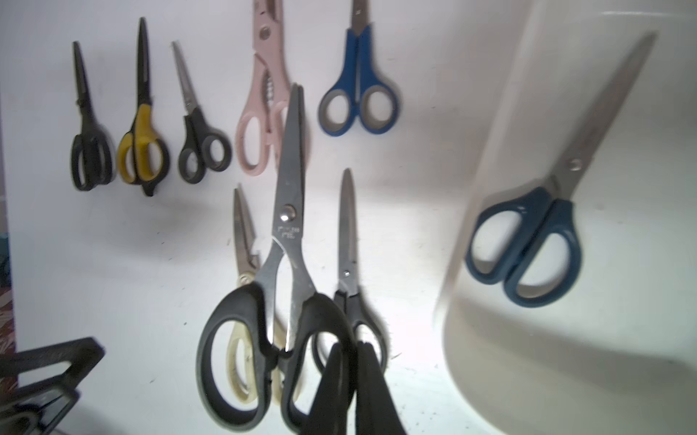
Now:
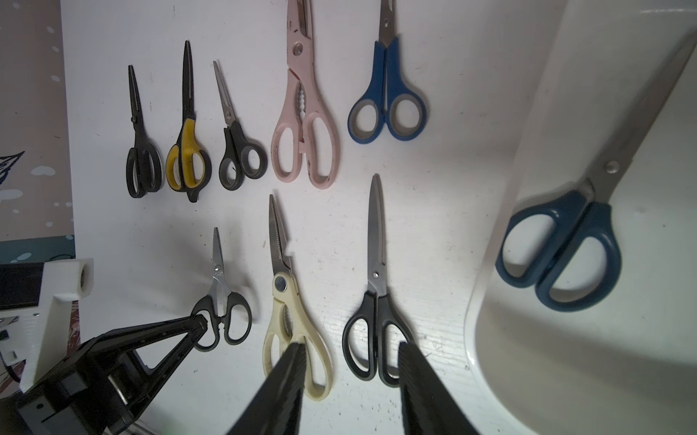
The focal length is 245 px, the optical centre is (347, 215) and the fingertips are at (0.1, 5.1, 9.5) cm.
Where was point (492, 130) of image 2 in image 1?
[462, 126]
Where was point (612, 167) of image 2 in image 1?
[575, 164]
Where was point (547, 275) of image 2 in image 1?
[514, 271]
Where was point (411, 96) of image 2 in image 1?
[383, 88]
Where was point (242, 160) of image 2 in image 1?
[204, 151]
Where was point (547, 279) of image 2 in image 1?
[514, 275]
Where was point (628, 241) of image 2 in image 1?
[589, 238]
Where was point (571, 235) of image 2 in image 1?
[537, 231]
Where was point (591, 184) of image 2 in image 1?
[555, 181]
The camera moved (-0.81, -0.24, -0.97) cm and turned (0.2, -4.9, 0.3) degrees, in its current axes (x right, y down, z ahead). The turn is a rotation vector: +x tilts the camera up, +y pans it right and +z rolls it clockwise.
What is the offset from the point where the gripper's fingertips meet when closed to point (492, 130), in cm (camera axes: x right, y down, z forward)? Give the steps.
Same point in image 1: (462, 126)
Lens distortion: small
With the camera's turn undone = (462, 126) rotated by (-0.2, 4.9, -0.3) degrees = (488, 122)
Parallax in y = 122 − 130 = -8 px, too small to triangulate
Depth ≈ 18.0 cm
Right of the camera ≈ 10.7 cm
Down from the camera ≈ -5.9 cm
From the fingertips = (right, down, depth) − fingertips = (10.7, -5.9, 18.0) − (0.1, 5.1, 9.5) = (10.6, -11.0, 8.5) cm
Is that point where the fingertips would close? no
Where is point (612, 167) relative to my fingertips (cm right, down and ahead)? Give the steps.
Same point in image 1: (575, 164)
Lens distortion: small
With the camera's turn undone = (575, 164) rotated by (-0.2, 4.9, -0.3) degrees = (617, 159)
Parallax in y = 159 − 167 = -8 px, too small to triangulate
Depth ≈ 15.0 cm
Right of the camera ≈ 16.3 cm
Down from the camera ≈ -2.8 cm
From the fingertips = (right, down, depth) − fingertips = (16.3, -2.8, 15.0) − (0.1, 5.1, 9.5) = (16.2, -7.9, 5.5) cm
Is that point where the fingertips would close? no
